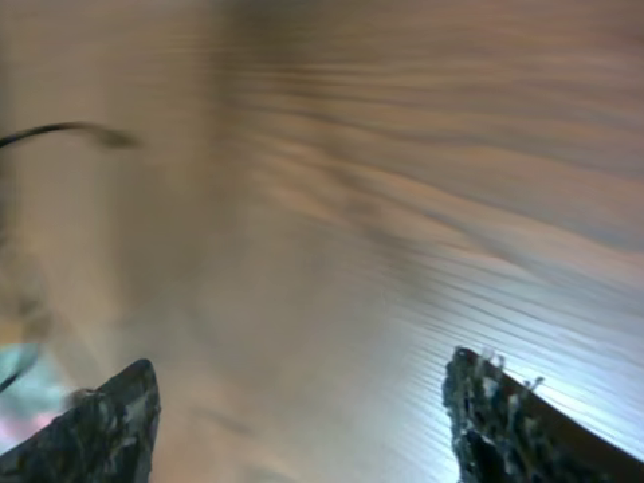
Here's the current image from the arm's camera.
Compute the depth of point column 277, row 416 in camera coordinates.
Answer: Maybe 12in.
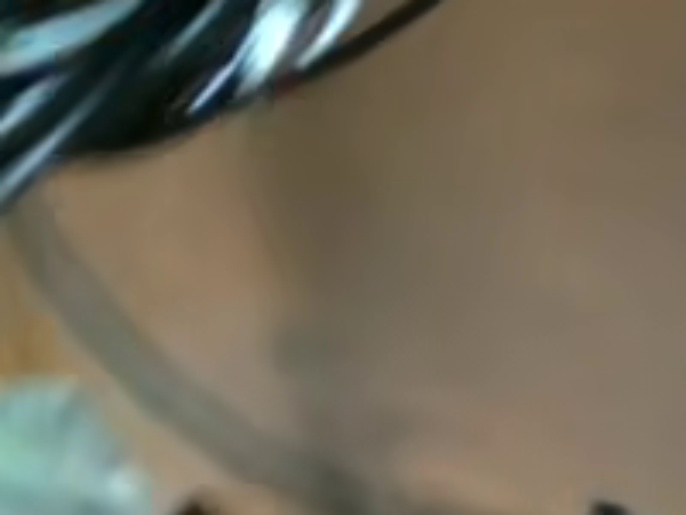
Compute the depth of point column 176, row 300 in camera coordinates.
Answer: Maybe 26in.
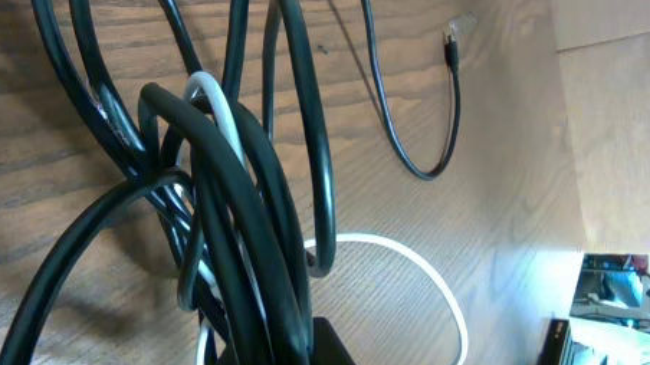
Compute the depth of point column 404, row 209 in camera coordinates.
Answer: Maybe 13in.
